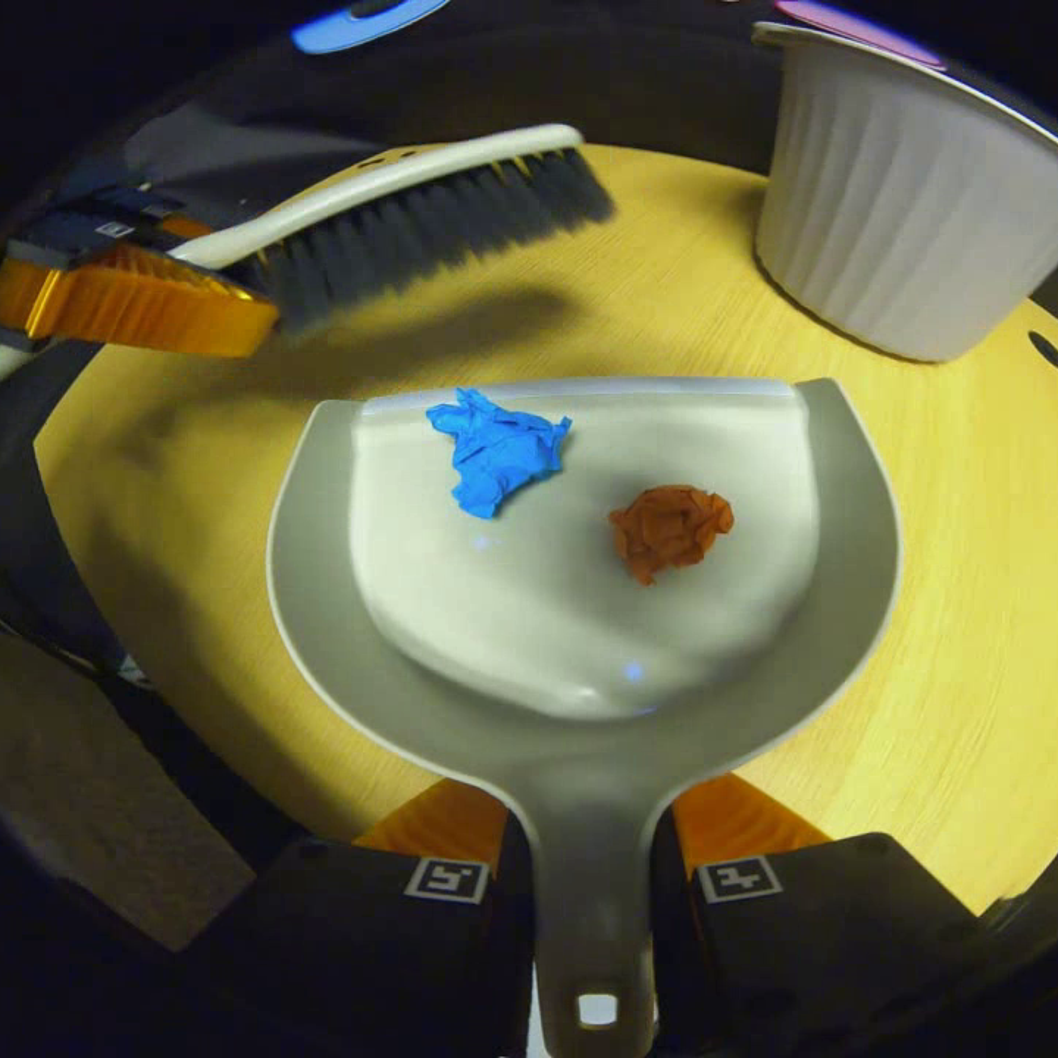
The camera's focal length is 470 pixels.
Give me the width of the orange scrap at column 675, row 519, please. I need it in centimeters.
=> Approx. 4.4 cm.
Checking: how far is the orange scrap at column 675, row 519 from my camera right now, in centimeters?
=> Approx. 16.3 cm.
